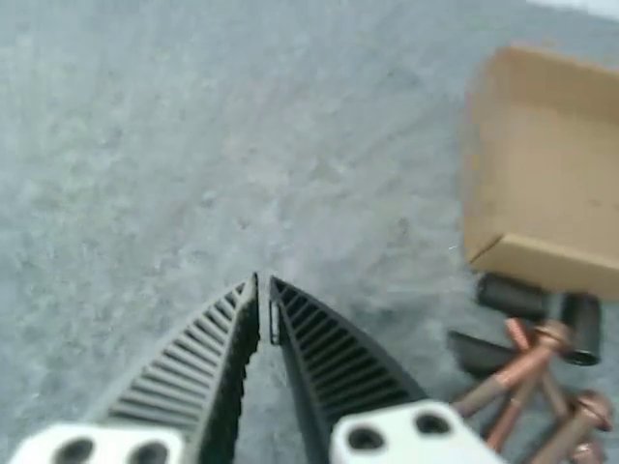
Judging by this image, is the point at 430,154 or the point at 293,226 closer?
the point at 293,226

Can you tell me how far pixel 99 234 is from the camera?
9.20 inches

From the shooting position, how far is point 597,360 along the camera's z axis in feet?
0.670

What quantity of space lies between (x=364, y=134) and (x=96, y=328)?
19.6 centimetres

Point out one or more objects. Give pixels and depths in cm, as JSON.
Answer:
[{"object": "box", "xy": [543, 174], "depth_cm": 28.6}, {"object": "bolts", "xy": [522, 372], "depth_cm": 19.6}]

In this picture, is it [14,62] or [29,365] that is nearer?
[29,365]

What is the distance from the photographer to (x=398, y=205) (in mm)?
262

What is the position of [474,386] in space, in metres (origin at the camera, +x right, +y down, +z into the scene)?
(0.076, 0.069, 0.199)

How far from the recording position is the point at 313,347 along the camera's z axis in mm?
101

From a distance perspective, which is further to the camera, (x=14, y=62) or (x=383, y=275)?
(x=14, y=62)

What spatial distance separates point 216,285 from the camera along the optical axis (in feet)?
0.731

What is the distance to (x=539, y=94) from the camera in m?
0.306

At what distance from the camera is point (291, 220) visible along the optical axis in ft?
0.815

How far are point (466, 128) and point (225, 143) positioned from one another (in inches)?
6.47

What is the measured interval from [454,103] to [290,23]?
14.6cm

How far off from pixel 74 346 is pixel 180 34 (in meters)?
0.243

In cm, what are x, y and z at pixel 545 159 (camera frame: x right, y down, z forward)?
(15.9, -5.0, 29.3)

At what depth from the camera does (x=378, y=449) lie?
7.2cm
